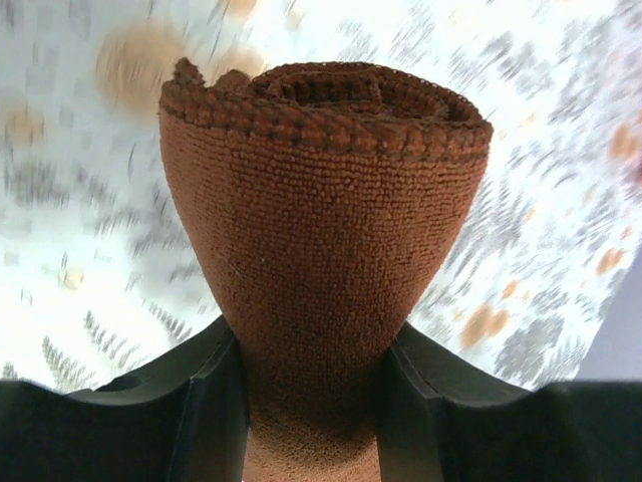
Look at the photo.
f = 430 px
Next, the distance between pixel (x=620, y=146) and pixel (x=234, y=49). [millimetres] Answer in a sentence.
Between pixel (x=620, y=146) and pixel (x=234, y=49), the distance is 474 millimetres.
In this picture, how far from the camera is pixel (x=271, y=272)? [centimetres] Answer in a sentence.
From the viewpoint of this photo, pixel (x=271, y=272) is 8.1 centimetres away.
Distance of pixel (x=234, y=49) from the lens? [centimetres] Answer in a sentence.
Measured from the camera, pixel (x=234, y=49) is 19.6 centimetres away.
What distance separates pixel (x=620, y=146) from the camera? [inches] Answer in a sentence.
Pixel (x=620, y=146) sits 19.0 inches from the camera.
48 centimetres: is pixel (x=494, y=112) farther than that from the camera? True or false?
False
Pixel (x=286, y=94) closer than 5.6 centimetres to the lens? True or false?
False
